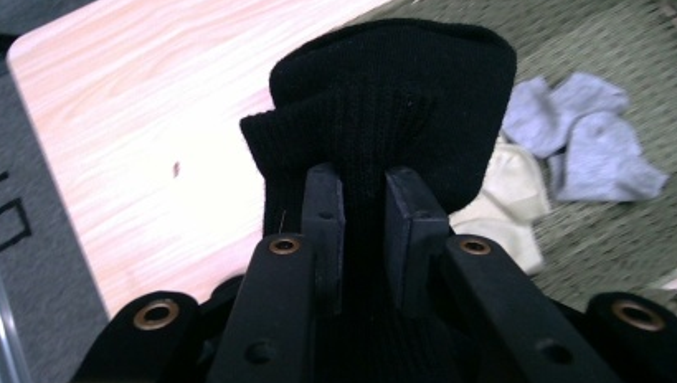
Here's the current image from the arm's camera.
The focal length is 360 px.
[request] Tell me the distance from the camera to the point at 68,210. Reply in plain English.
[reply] Depth: 342 mm.
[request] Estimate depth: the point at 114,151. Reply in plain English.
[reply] 353 mm from the camera.
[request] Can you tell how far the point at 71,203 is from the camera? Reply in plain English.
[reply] Around 343 mm.
